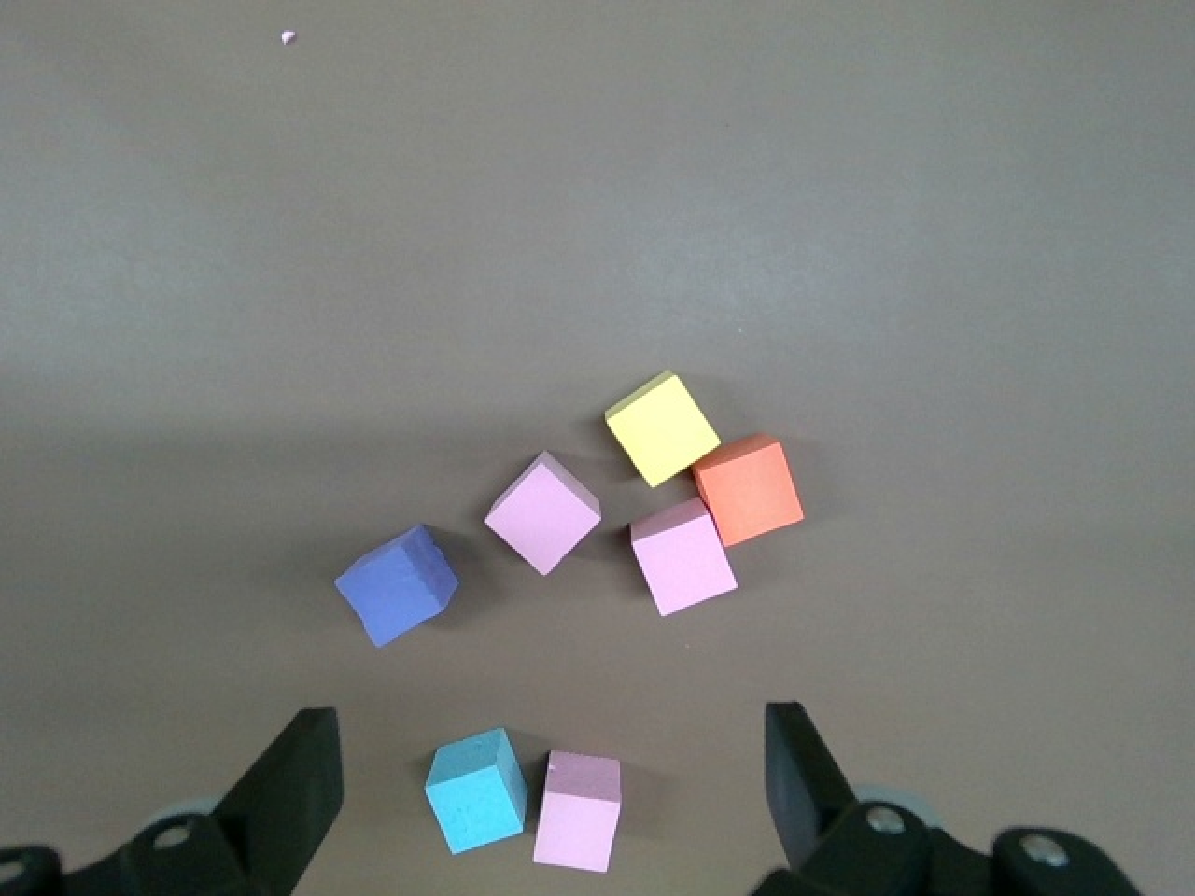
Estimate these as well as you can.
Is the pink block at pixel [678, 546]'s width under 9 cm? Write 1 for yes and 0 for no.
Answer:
1
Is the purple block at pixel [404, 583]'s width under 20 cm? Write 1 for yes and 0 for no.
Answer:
1
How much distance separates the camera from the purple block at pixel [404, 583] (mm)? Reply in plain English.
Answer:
The estimated depth of the purple block at pixel [404, 583] from the camera is 519 mm.
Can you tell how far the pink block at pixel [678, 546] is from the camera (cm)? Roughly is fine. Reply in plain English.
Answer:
From where the picture was taken, the pink block at pixel [678, 546] is about 51 cm away.
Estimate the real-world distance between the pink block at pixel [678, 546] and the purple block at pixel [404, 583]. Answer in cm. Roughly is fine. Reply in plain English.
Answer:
The actual distance between the pink block at pixel [678, 546] and the purple block at pixel [404, 583] is close to 20 cm.
